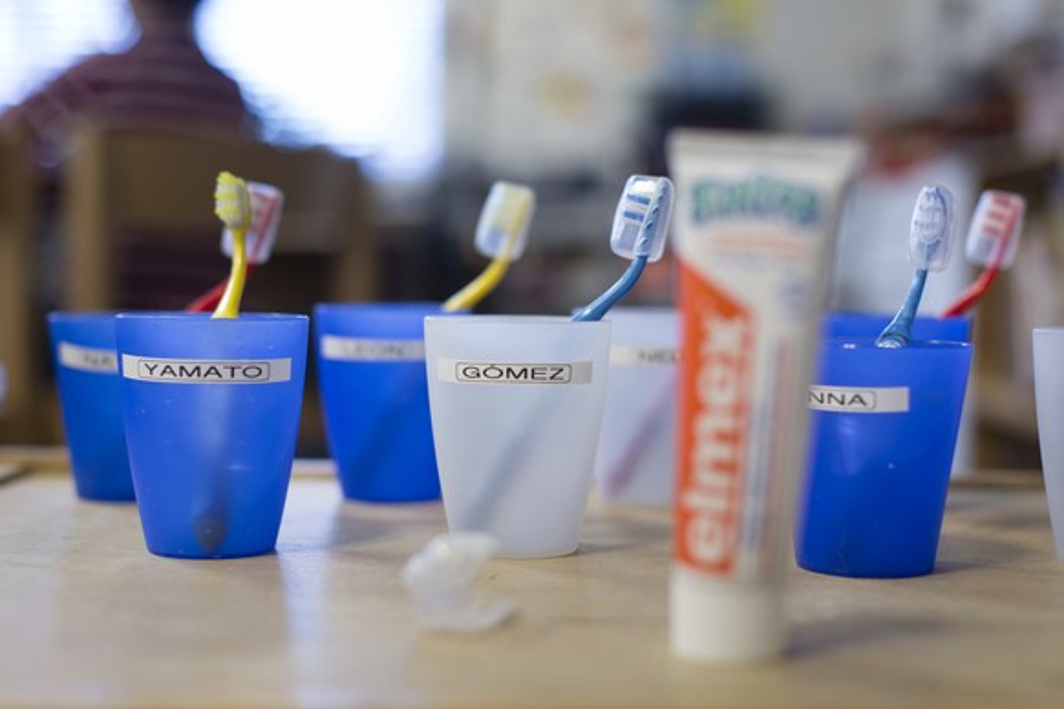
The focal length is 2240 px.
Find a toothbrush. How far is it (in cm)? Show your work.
Location: (225, 307)
Opposite edges: (211, 552), (233, 176)
Span in the image = √((233 − 211)² + (552 − 176)²) = 377 px
Physical span ≈ 14.6 cm
Depth = focal length × physical span / span in the image = 2240 × 14.6 / 377 = 86.7 cm
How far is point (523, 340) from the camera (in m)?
0.848
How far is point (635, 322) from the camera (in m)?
1.015
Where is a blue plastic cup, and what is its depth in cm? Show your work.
Location: (211, 426)
Opposite edges: (209, 558), (212, 320)
Span in the image = √((212 − 209)² + (558 − 320)²) = 238 px
Physical span ≈ 9.1 cm
Depth = focal length × physical span / span in the image = 2240 × 9.1 / 238 = 85.6 cm
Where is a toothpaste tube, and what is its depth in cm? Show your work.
Location: (744, 375)
Opposite edges: (723, 660), (763, 137)
Span in the image = √((763 − 723)² + (660 − 137)²) = 525 px
Physical span ≈ 16.6 cm
Depth = focal length × physical span / span in the image = 2240 × 16.6 / 525 = 70.8 cm
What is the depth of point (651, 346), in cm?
101.1
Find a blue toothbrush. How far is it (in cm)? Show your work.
Location: (922, 258)
Opposite edges: (894, 348), (944, 187)
Span in the image = √((944 − 894)² + (348 − 187)²) = 169 px
Physical span ≈ 6.6 cm
Depth = focal length × physical span / span in the image = 2240 × 6.6 / 169 = 87.5 cm
